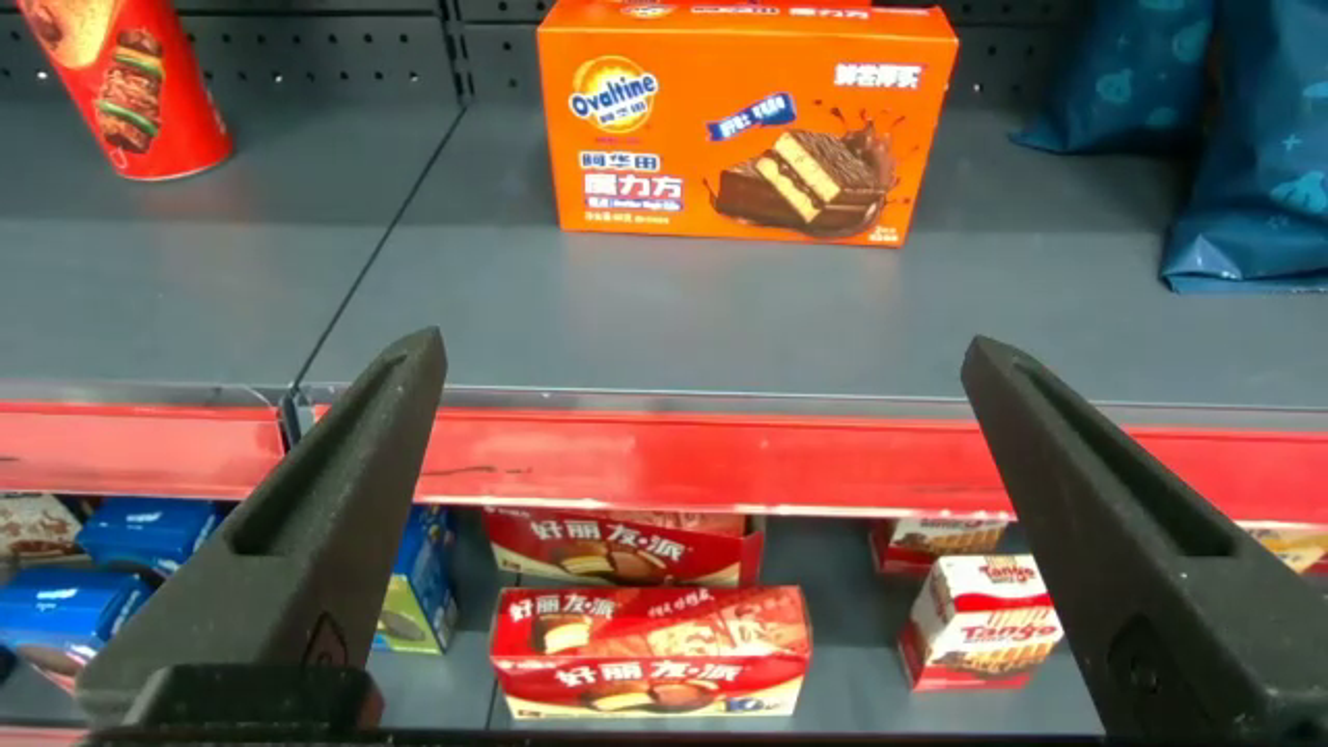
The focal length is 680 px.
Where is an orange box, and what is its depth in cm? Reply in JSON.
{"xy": [739, 113], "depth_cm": 29.7}
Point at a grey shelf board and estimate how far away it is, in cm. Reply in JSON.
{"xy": [660, 320], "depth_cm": 29.6}
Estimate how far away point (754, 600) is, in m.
0.518
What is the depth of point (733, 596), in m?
0.521
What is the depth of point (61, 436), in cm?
27.5
